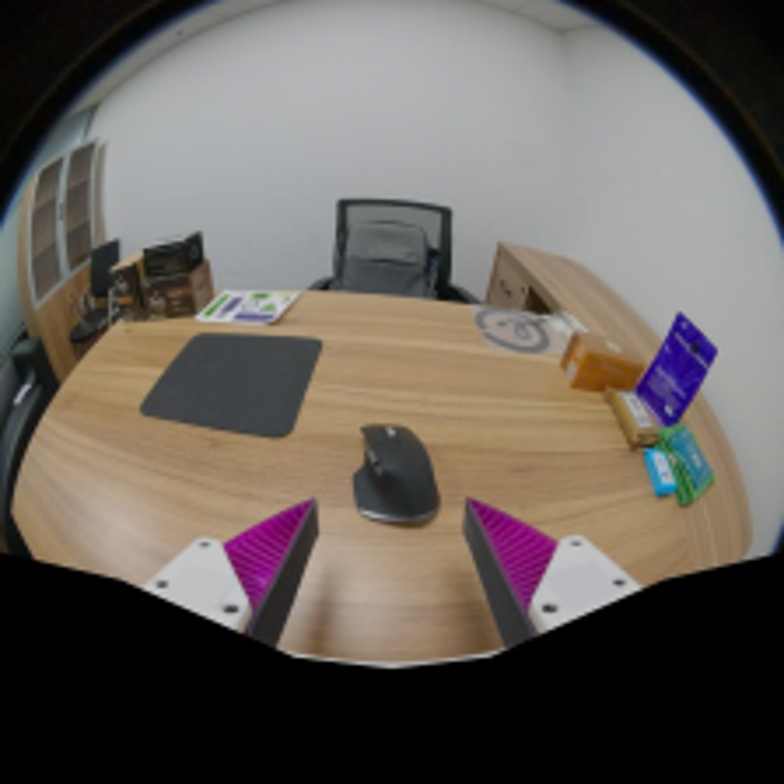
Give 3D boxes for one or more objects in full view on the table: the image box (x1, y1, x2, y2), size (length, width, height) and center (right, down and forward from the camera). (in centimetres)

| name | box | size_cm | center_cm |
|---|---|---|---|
| black computer mouse | [354, 424, 441, 525] | [10.6, 7.4, 4.3] | [-0.2, 7.8, 29.4] |

